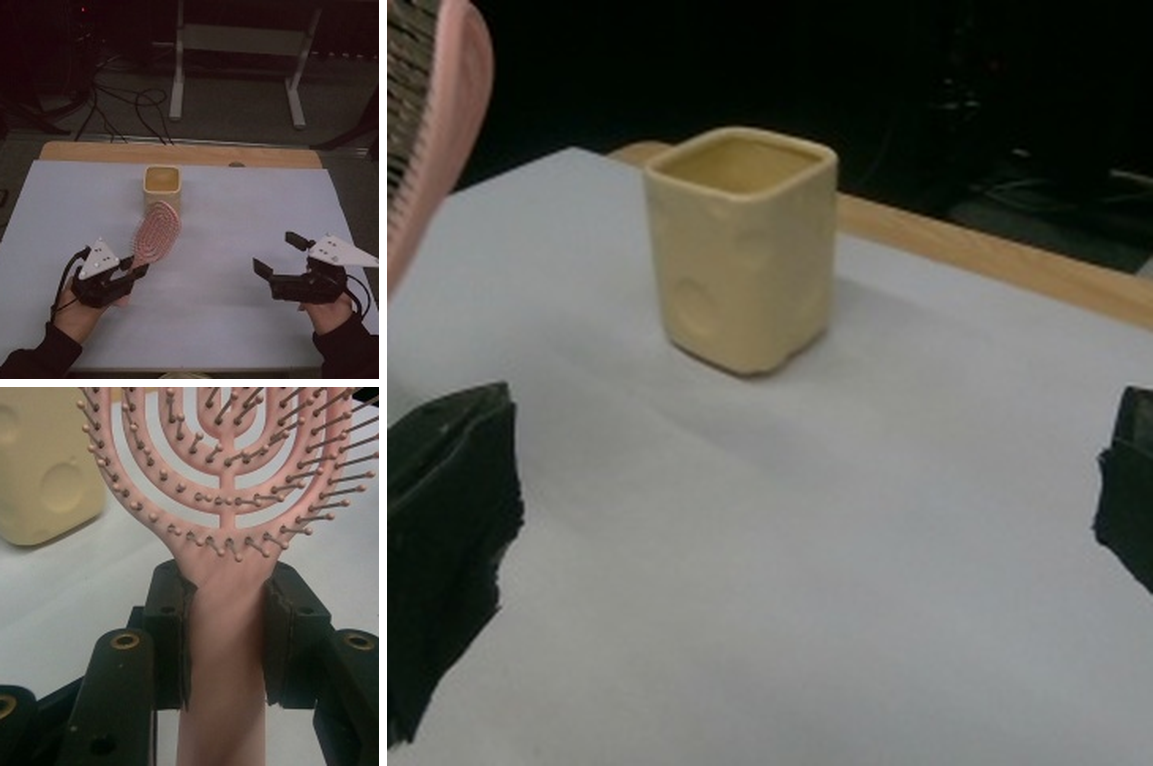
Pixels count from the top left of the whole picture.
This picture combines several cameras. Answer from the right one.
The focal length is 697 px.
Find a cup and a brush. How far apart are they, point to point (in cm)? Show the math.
Cup: pixel (745, 247), depth ≈ 33.1 cm
Brush: pixel (398, 151), depth ≈ 21.5 cm
Offset across the image ≈ 11.0 cm
Depth offset = 33.1 − 21.5 = 11.6 cm
Distance = √(offset across the image² + depth offset²) = √(11.0² + 11.6²) = 16.0 cm
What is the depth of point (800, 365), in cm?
39.6
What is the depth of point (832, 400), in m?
0.371
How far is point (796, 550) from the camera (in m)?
0.296
